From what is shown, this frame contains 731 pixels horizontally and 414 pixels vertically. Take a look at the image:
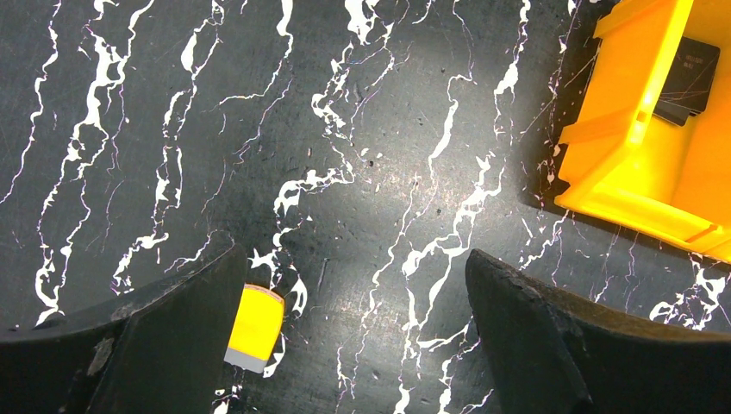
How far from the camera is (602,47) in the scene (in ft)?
0.926

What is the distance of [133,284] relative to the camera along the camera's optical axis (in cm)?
26.8

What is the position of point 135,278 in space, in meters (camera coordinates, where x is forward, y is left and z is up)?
(0.268, 0.162, -0.049)

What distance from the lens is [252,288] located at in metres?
0.261

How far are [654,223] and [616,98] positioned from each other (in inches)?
3.84

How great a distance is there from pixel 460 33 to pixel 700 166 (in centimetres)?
21.5

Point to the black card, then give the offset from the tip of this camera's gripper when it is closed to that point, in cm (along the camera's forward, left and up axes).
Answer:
(690, 78), offset (14.4, -26.7, 12.3)

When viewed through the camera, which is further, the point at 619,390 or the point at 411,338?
the point at 411,338

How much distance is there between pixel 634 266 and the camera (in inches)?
11.97

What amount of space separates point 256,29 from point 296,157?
0.322ft

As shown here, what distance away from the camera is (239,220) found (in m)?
0.275

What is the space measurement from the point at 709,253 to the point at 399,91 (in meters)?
0.260

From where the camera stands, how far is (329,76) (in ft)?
0.913

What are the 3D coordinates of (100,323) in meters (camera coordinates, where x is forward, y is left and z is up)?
(0.073, 0.051, -0.022)

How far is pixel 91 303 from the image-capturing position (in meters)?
0.266

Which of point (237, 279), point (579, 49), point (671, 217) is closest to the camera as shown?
point (237, 279)

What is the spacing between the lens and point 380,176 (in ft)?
0.930

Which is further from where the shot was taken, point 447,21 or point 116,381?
point 447,21
